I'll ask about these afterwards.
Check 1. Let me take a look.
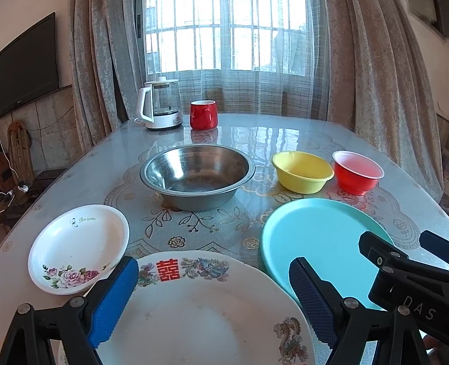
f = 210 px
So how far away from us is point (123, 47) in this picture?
Point (123, 47) has a depth from the camera of 82.0 centimeters.
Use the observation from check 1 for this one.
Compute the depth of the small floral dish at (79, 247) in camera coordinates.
The z-distance from the camera to the small floral dish at (79, 247) is 22.1 centimeters.
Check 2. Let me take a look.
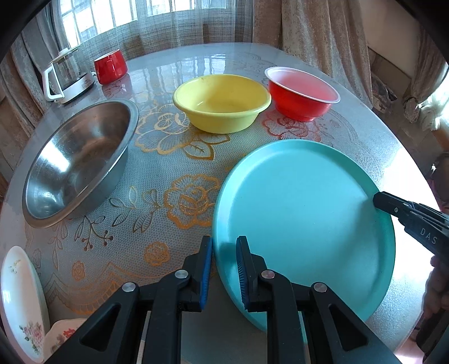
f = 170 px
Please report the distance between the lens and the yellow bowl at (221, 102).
The estimated depth of the yellow bowl at (221, 102) from the camera is 22.2 centimeters.
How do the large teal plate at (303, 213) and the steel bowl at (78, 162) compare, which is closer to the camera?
Measured from the camera, the closer of the large teal plate at (303, 213) and the steel bowl at (78, 162) is the large teal plate.
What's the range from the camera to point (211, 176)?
Point (211, 176) has a depth from the camera of 16.6 centimeters.
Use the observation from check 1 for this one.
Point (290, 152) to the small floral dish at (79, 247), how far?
From point (290, 152) to the small floral dish at (79, 247) it is 40.0 centimeters.
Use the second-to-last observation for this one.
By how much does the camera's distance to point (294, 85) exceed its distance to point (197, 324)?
The depth gap between point (197, 324) and the farther point (294, 85) is 88.9 centimeters.
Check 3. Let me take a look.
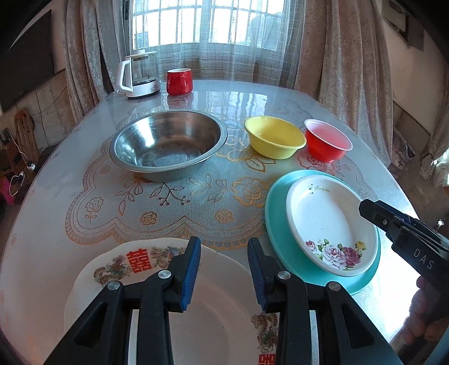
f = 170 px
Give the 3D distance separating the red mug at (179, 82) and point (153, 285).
In the real scene, the red mug at (179, 82) and point (153, 285) are separated by 55.6 centimeters, point to point.
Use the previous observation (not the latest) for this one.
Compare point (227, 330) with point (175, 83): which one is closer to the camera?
Between point (175, 83) and point (227, 330), the nearer to the camera turns out to be point (227, 330).
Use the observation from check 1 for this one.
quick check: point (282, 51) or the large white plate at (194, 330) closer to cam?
Point (282, 51) and the large white plate at (194, 330) differ in depth, and the closer of them is the large white plate at (194, 330).
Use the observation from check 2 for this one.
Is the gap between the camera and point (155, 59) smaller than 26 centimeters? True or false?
False
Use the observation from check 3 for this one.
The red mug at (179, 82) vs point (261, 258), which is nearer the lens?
Looking at the red mug at (179, 82) and point (261, 258), what sits nearer the lens is point (261, 258).
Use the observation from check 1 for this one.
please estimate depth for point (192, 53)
The range from the camera to point (192, 53) is 106.5 centimeters.
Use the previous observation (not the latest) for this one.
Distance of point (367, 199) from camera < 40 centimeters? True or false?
True
